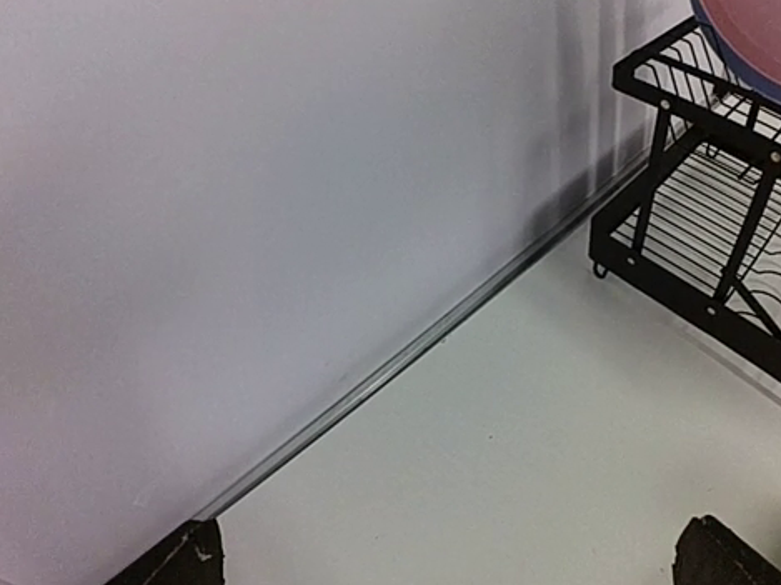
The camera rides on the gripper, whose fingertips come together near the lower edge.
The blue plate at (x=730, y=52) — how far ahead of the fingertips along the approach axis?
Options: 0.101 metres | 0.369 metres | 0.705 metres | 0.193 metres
0.369 metres
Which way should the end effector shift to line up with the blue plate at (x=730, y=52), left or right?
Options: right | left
right
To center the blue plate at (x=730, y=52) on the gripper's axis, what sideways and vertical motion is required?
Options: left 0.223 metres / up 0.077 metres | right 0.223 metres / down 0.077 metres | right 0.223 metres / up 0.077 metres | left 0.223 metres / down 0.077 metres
right 0.223 metres / up 0.077 metres
